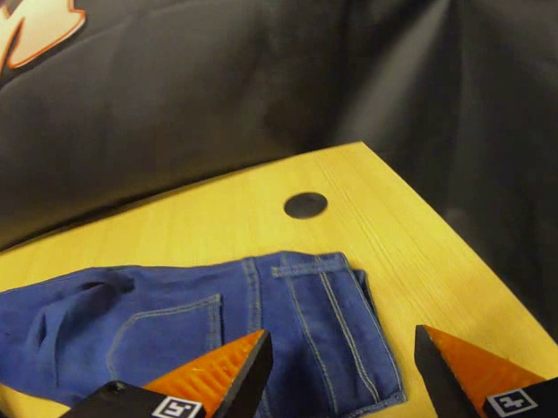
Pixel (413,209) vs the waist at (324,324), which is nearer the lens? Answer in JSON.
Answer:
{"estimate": "waist at (324,324)"}
